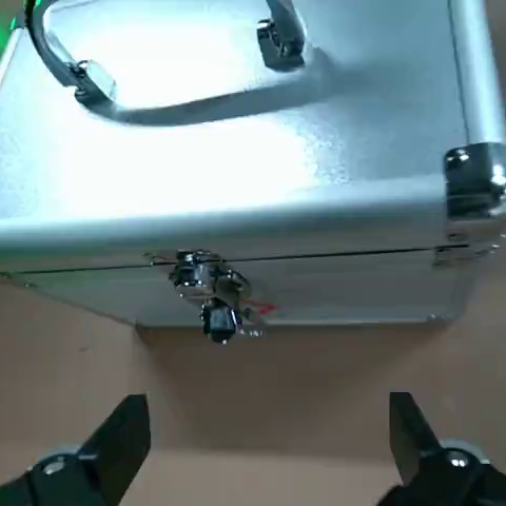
Laterally, the latch @ (206, 281) lies away from the gripper tips by 3.0 centimeters left.
The range from the camera to the latch @ (206, 281) is 17.6 centimeters.
To bring the jaws onto the latch @ (206, 281) vertically in the wrist view, the gripper should travel 4.0 centimeters up.
